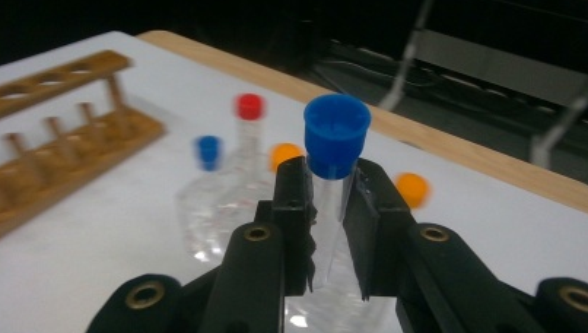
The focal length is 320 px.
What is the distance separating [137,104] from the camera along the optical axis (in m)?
0.42

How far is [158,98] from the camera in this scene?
17.11 inches

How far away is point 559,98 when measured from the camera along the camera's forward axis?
1406 mm

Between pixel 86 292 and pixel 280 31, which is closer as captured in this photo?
pixel 86 292

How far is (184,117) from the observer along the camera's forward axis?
408 mm

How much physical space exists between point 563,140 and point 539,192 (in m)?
1.66

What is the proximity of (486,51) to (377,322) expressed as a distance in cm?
165.9

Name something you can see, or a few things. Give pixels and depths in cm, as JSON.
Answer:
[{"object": "blue cap", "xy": [337, 136], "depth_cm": 6.4}]

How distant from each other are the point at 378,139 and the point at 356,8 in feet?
6.29

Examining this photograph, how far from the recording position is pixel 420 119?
1.65 metres

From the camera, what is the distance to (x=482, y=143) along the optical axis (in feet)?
5.05

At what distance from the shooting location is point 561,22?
51.74 inches

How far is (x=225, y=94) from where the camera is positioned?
0.46 metres

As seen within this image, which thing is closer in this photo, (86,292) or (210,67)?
(86,292)

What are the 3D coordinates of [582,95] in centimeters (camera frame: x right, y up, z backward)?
(119.5, 29.3, -129.9)

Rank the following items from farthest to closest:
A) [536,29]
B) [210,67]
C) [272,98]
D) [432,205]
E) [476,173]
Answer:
[536,29] > [210,67] > [272,98] > [476,173] > [432,205]

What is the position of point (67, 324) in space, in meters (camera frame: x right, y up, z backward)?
(-0.157, -0.110, -0.219)

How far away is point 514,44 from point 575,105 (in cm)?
38.1
